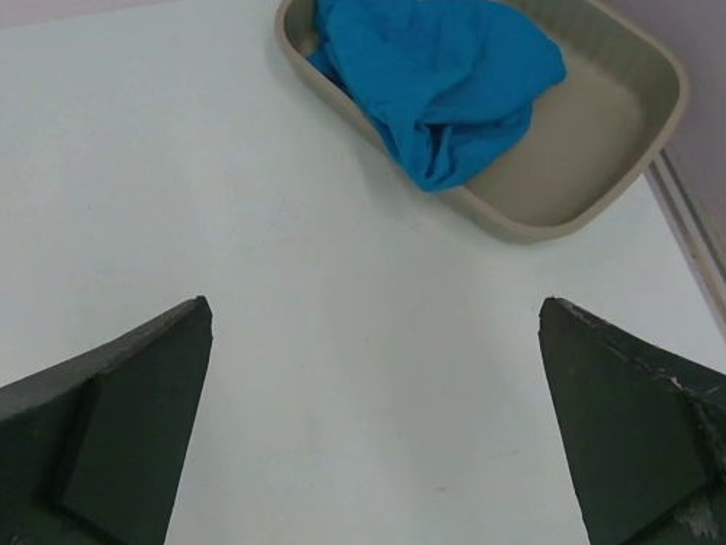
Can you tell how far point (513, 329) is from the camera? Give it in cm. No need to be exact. Approximately 48 cm
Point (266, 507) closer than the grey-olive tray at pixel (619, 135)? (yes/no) Yes
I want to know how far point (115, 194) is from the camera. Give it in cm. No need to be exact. Approximately 52 cm
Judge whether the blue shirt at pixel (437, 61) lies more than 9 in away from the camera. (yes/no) Yes
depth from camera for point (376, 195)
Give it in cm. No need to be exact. Approximately 52 cm
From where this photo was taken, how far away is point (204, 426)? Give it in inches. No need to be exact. Approximately 18 in
